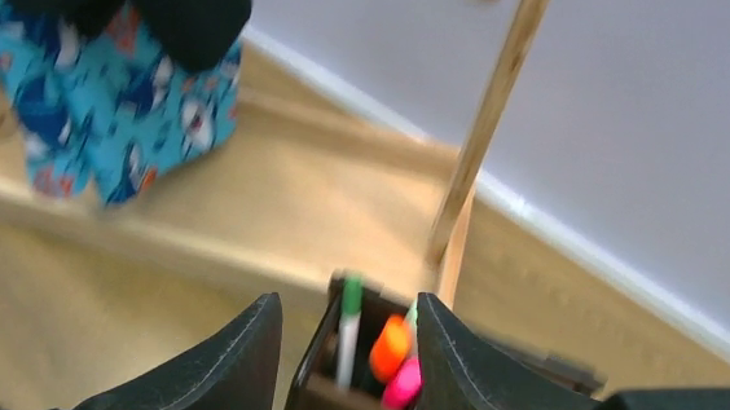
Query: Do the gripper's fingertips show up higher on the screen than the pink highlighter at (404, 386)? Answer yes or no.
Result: Yes.
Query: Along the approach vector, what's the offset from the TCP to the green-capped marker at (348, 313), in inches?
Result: 4.1in.
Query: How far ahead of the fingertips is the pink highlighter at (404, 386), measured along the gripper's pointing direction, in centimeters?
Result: 4.9cm.
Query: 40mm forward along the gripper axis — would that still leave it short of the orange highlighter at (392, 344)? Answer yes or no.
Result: Yes.
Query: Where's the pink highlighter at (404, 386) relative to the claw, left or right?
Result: Right.
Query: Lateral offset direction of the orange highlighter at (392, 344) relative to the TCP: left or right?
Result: Right.
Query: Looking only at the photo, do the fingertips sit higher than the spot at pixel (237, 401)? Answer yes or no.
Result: Yes.
